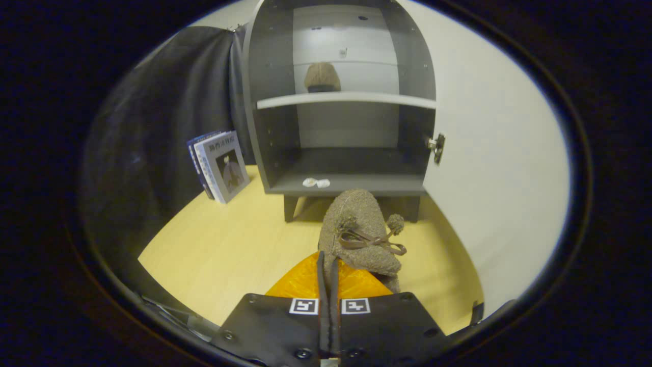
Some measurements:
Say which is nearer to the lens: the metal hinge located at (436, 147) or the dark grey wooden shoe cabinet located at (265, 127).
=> The metal hinge sits closer.
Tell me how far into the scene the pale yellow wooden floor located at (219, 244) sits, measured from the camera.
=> About 34.0 cm.
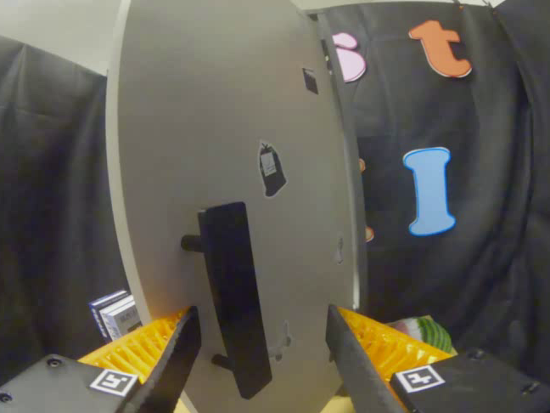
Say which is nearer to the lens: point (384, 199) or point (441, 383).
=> Point (441, 383) sits closer.
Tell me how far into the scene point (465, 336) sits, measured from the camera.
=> About 84.7 cm.
